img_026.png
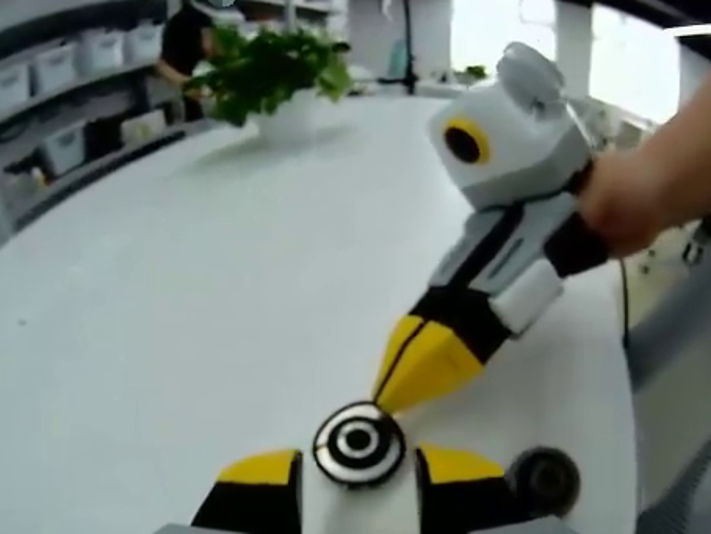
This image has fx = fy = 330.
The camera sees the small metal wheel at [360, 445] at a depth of 142 mm.
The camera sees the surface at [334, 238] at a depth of 346 mm.
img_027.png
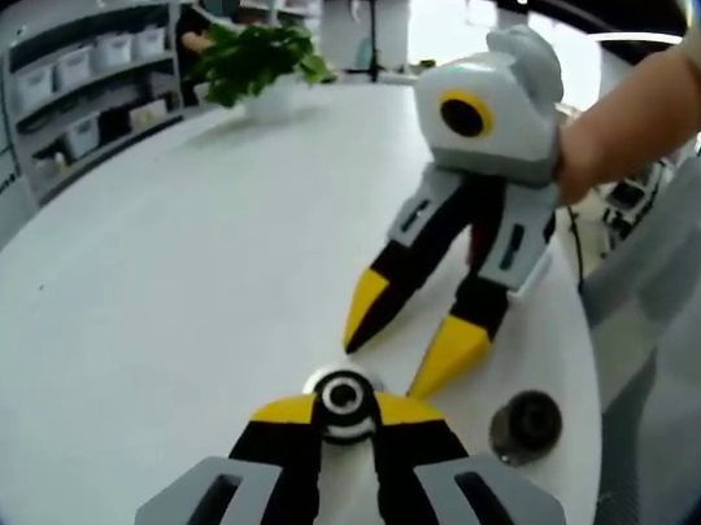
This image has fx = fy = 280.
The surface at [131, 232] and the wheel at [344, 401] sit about 331 mm from each other.
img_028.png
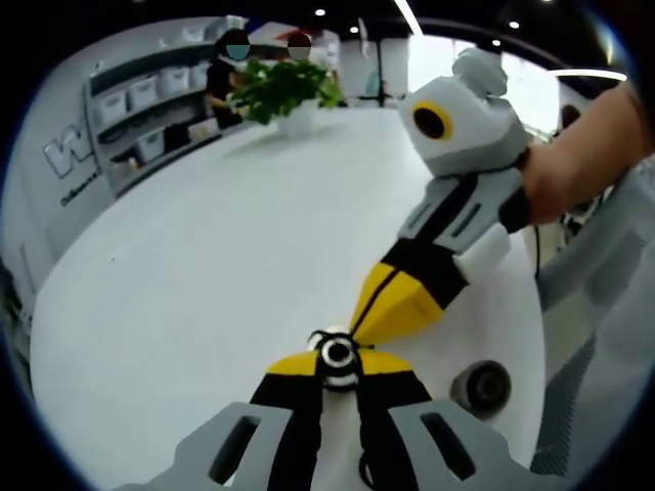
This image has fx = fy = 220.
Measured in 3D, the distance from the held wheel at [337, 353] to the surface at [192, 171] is 675 mm.
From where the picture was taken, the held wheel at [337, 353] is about 121 mm away.
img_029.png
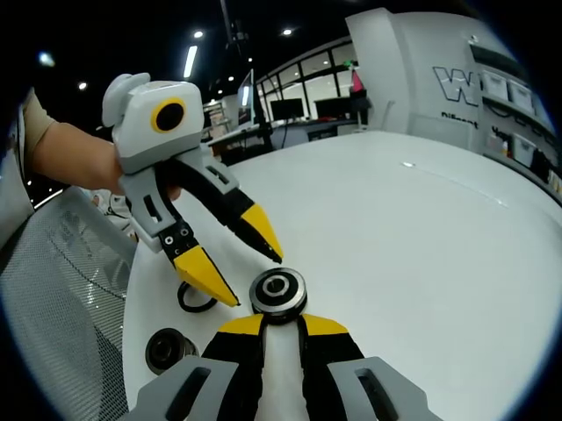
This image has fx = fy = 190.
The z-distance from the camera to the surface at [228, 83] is 3489 mm.
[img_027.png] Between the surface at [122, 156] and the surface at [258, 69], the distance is 562 mm.
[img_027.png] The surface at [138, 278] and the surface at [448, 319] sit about 265 mm from each other.
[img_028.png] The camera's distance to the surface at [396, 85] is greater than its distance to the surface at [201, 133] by 2024 mm.
